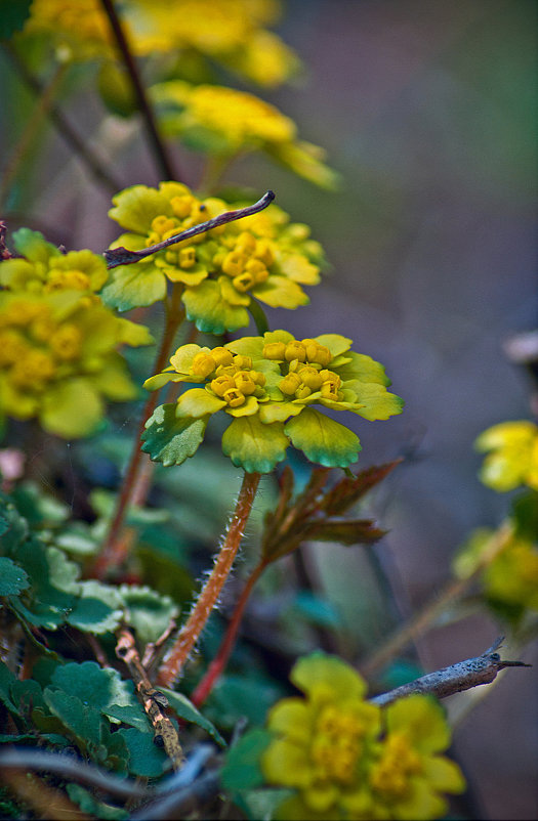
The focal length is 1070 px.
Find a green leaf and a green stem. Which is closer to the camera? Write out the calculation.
Green leaf: at (95, 685), depth ≈ 15.6 cm
Green stem: at (133, 466), depth ≈ 18.3 cm
Comparison: 15.6 < 18.3
Closer: green leaf
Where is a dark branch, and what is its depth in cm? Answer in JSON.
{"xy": [187, 234], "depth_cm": 15.2}
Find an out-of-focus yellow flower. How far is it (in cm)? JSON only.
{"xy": [237, 127], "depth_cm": 21.8}
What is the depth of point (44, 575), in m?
0.17
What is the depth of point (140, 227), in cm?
16.1
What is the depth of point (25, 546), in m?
0.17
